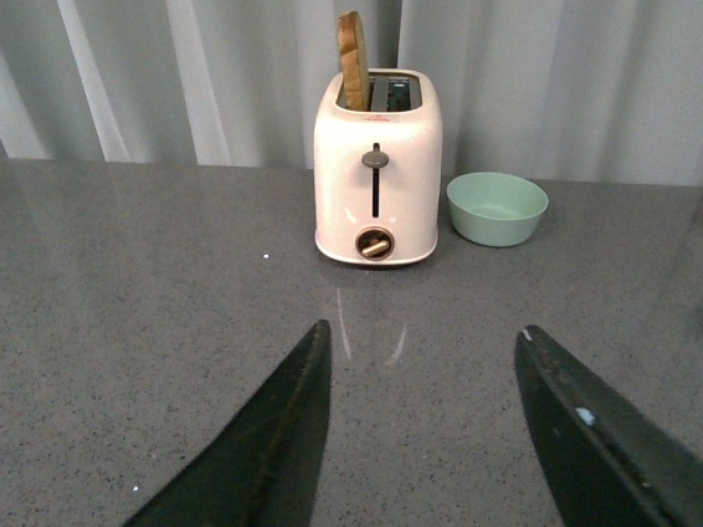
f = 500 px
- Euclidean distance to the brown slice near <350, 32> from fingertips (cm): 44.2
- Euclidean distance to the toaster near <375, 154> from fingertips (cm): 34.9
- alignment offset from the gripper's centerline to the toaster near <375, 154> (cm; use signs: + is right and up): [-1.0, -8.8]
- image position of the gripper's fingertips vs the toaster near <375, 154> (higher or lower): lower
